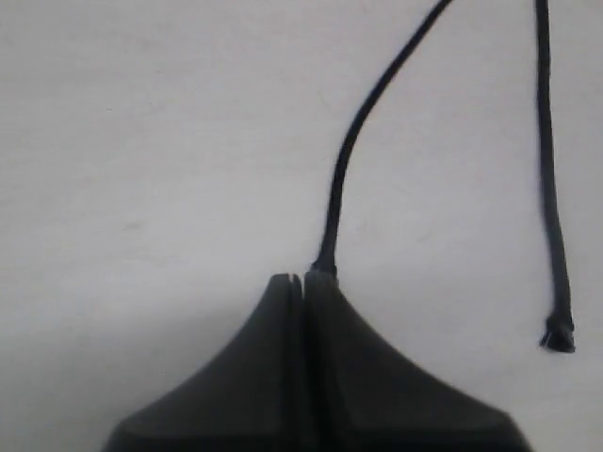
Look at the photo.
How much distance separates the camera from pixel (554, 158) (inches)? 13.0 in.
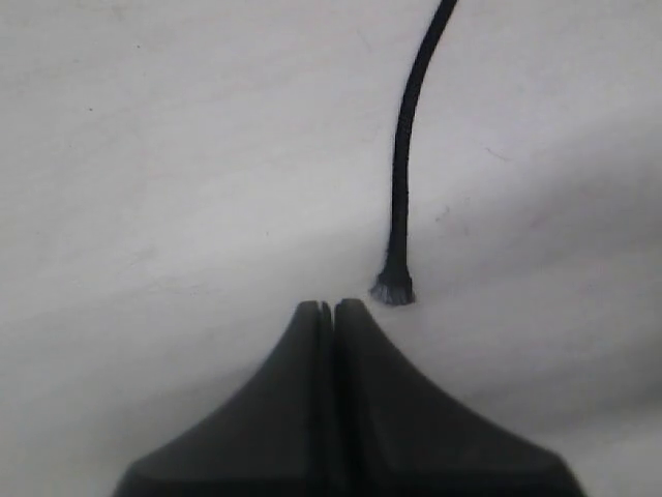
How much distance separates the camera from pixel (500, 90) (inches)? 9.0 in.
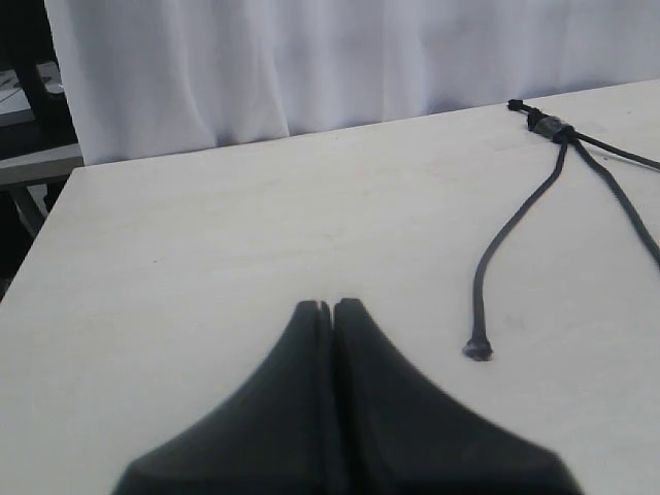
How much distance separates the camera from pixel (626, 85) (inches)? 27.8 in.
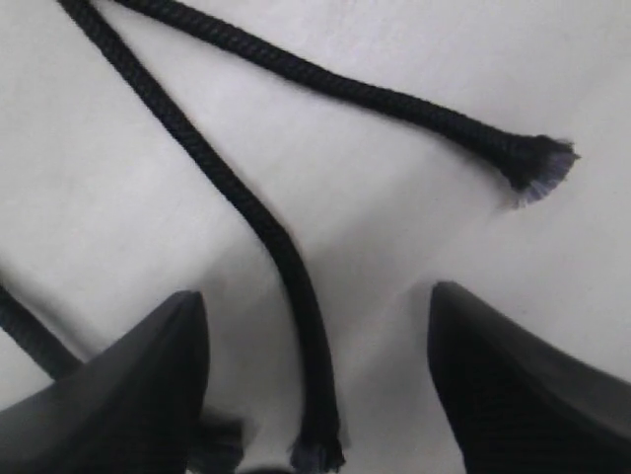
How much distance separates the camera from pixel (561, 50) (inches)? 5.1 in.
